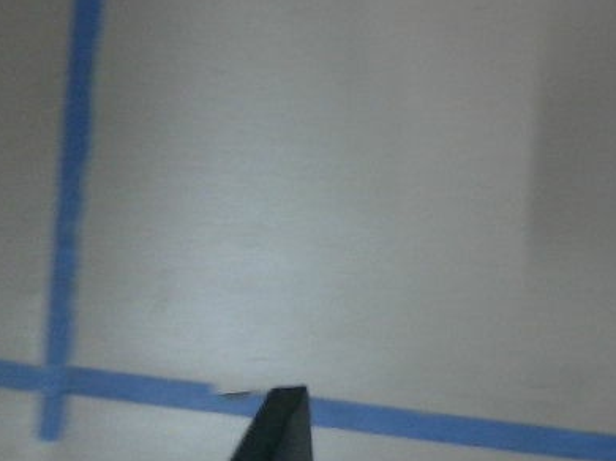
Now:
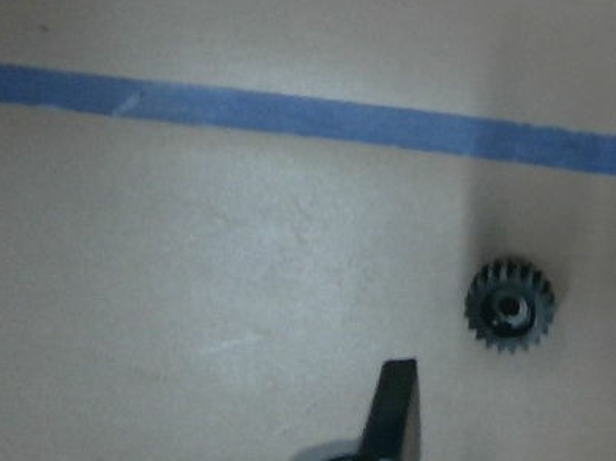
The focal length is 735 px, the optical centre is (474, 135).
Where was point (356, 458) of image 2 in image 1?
on the gripper
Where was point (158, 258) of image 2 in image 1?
out of view
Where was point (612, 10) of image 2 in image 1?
out of view
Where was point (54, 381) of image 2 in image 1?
out of view
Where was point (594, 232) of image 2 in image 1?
out of view
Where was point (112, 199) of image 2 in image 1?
out of view
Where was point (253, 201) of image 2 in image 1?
out of view
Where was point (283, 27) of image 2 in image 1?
out of view
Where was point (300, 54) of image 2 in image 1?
out of view
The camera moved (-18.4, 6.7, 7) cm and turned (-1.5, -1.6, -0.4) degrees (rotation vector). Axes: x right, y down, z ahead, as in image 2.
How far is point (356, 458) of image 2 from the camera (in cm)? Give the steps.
Same point in image 1: it moves with the camera, so can't triangulate
Depth by eye ≈ 11.5 cm
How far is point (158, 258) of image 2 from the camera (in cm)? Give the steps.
Same point in image 1: out of view, so can't triangulate
Depth by eye ≈ 19.2 cm
